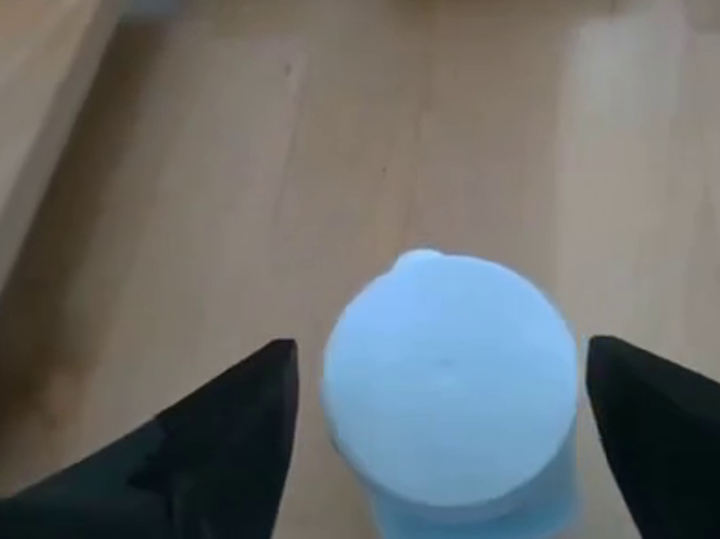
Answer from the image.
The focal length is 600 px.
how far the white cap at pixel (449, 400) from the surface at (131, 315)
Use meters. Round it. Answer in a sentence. The straight-line distance between the white cap at pixel (449, 400) and the surface at (131, 315) is 0.15 m.
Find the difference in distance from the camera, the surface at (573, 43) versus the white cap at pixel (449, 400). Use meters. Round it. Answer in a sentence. The extra depth of the surface at (573, 43) over the white cap at pixel (449, 400) is 0.13 m.
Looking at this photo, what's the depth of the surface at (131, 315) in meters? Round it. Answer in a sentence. The distance between the lens and the surface at (131, 315) is 0.20 m.
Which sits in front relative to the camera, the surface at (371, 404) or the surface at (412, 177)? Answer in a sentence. Depth-wise, of the surface at (371, 404) and the surface at (412, 177), the nearer is the surface at (371, 404).
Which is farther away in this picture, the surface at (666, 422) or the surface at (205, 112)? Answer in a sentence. For the surface at (666, 422) versus the surface at (205, 112), the deeper object is the surface at (205, 112).
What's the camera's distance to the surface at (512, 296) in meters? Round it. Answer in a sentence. From where the picture was taken, the surface at (512, 296) is about 0.09 m away.
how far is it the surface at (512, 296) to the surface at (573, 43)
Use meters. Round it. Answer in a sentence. distance from the surface at (512, 296) to the surface at (573, 43) is roughly 0.17 m
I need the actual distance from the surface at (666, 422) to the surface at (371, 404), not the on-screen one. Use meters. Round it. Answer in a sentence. Measured in 3D, the distance from the surface at (666, 422) to the surface at (371, 404) is 0.04 m.
